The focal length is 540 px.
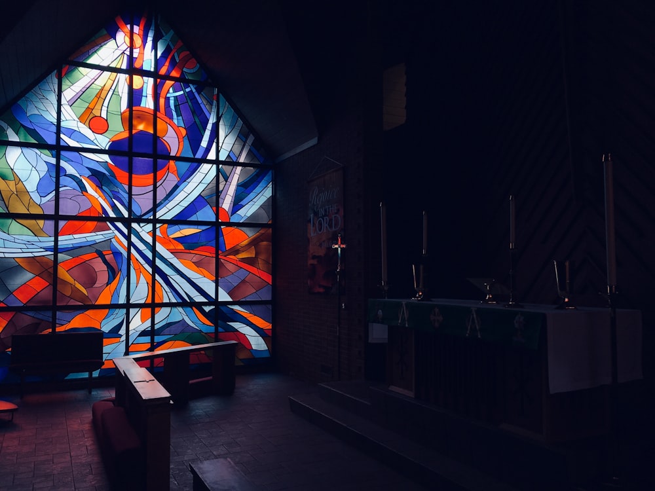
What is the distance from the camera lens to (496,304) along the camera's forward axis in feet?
13.3

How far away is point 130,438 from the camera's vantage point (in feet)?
13.0

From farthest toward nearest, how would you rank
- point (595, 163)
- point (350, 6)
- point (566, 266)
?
point (350, 6)
point (595, 163)
point (566, 266)

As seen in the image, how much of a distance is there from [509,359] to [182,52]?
731 centimetres

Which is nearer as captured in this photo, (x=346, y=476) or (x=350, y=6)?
(x=346, y=476)

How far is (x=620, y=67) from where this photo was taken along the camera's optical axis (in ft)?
13.9

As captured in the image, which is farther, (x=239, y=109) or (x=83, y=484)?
(x=239, y=109)

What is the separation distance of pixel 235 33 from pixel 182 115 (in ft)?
5.52

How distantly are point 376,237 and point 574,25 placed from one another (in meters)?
2.99

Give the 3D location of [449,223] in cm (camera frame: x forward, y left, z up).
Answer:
(618, -141, 25)

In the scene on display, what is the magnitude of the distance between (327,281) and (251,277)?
1.98m

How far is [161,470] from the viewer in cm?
358

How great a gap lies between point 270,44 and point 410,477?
18.2 ft

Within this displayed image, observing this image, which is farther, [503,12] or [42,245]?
[42,245]

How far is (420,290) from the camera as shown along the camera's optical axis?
475cm

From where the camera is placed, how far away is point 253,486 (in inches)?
138

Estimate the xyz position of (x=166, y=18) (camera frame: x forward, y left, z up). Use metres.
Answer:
(8.61, 2.59, 3.64)

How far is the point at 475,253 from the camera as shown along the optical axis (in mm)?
5922

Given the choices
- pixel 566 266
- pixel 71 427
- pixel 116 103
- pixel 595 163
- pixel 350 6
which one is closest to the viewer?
pixel 566 266

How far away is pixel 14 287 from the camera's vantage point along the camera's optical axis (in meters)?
7.27

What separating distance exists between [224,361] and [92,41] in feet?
17.0

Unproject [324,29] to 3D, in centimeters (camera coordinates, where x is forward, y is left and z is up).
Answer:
(687, 4, 276)

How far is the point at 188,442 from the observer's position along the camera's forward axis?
495 cm
